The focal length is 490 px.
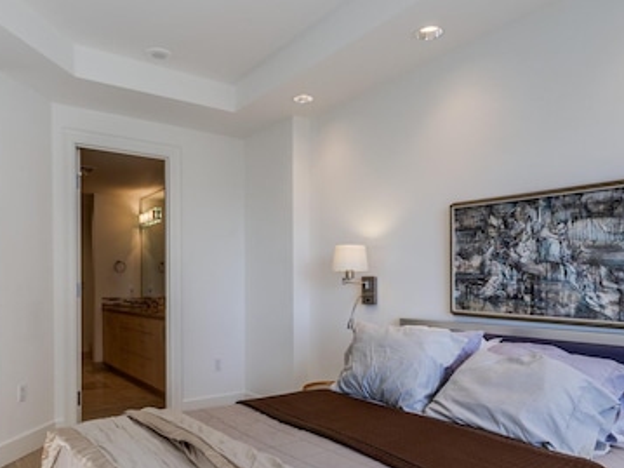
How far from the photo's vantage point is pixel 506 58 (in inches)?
110

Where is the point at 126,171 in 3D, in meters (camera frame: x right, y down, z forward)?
(-2.18, -0.71, 5.70)

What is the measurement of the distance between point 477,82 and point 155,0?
6.01 feet

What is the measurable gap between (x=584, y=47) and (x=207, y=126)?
281cm

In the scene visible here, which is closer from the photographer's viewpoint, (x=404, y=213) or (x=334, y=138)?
(x=404, y=213)

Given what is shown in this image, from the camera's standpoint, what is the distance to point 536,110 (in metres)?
2.66

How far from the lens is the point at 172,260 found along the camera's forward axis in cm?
418

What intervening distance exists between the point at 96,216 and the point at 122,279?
38.2 inches

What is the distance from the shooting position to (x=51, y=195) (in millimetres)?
3614

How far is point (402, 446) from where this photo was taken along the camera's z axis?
1660 millimetres

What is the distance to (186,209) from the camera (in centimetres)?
430

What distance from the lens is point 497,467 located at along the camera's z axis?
1.49m

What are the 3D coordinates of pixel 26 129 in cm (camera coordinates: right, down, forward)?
(-197, -71, 337)

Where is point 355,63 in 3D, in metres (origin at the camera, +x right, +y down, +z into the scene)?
(0.25, -1.02, 3.15)

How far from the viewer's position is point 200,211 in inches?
173

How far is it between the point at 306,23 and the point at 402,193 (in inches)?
47.0

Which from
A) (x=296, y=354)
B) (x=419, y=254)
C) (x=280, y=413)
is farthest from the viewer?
(x=296, y=354)

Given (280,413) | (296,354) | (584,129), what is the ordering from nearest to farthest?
(280,413)
(584,129)
(296,354)

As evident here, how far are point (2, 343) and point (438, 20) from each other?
3184mm

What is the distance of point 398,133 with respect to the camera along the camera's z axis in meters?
3.37

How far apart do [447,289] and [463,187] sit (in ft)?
1.99

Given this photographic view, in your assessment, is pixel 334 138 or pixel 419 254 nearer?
pixel 419 254

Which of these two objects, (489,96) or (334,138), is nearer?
(489,96)
